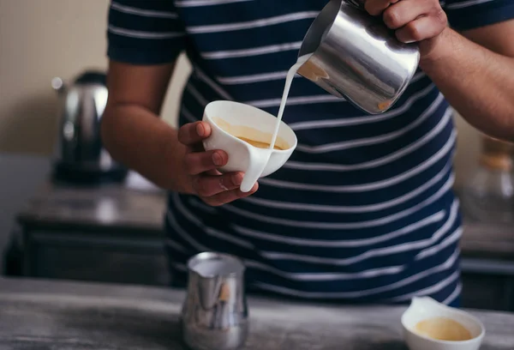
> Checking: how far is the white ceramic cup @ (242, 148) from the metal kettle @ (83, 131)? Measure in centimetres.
Approx. 116 cm
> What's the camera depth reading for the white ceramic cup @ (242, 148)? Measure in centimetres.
Approx. 104 cm
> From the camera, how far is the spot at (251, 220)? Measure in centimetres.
Approx. 135 cm
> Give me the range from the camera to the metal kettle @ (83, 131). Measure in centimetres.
Approx. 214 cm
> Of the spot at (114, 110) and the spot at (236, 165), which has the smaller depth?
The spot at (236, 165)
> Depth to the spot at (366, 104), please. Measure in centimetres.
Approx. 110 cm
